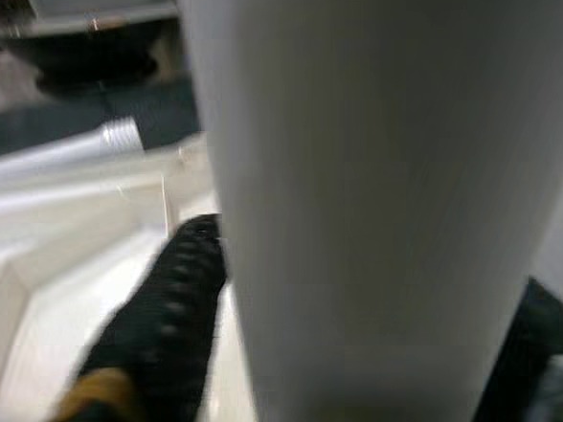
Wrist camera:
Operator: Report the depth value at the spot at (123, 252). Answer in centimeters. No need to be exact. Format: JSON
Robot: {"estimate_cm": 28}
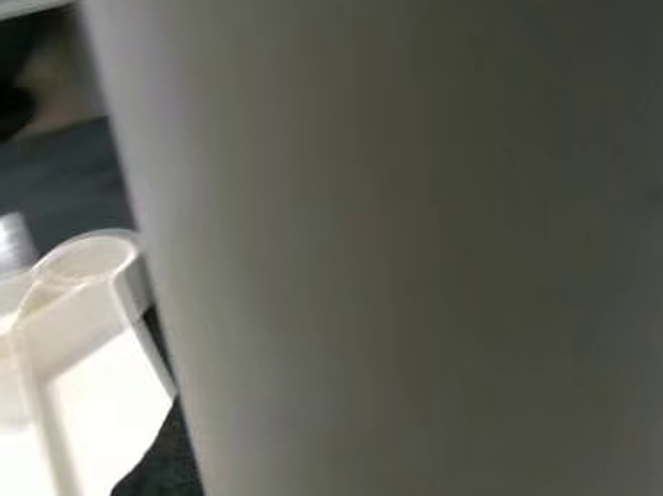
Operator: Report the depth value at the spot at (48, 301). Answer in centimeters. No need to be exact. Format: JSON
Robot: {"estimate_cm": 34}
